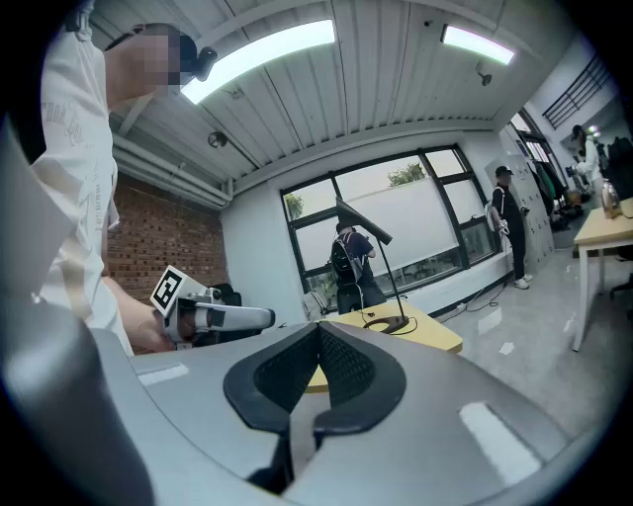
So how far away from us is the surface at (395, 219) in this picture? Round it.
roughly 7 ft

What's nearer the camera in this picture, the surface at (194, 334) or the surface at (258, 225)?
the surface at (194, 334)

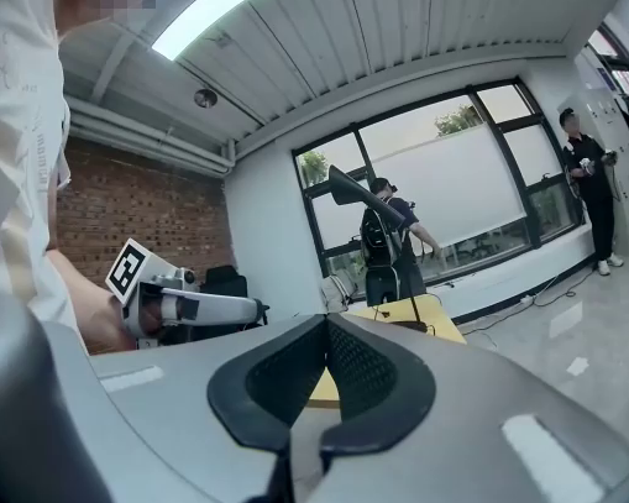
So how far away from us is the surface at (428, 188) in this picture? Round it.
roughly 6 ft

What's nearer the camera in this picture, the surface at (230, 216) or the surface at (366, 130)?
the surface at (366, 130)

